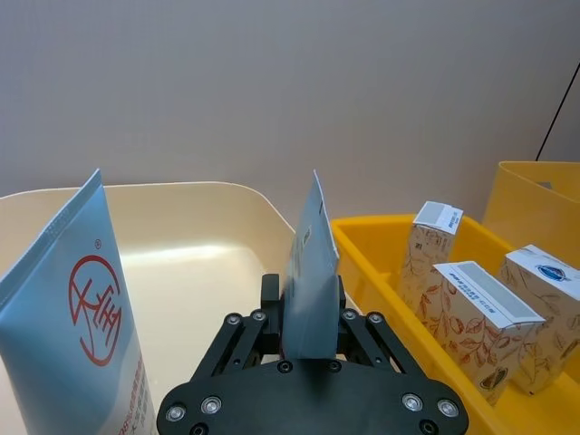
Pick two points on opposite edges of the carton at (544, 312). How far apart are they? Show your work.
Physical size: about 9.9 cm
Endpoints: (535, 248), (555, 378)
Size in the image = sqrt((555 - 535)^2 + (378 - 248)^2) = 132 px
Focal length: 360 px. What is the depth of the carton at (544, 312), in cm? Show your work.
Depth = focal length * physical size / size in the image = 360 * 9.9 / 132 = 27.0 cm
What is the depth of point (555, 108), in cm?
49.8
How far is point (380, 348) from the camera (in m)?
0.147
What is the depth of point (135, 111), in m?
0.327
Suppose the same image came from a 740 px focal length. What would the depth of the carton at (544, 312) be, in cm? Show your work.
Depth = focal length * physical size / size in the image = 740 * 9.9 / 132 = 55.5 cm
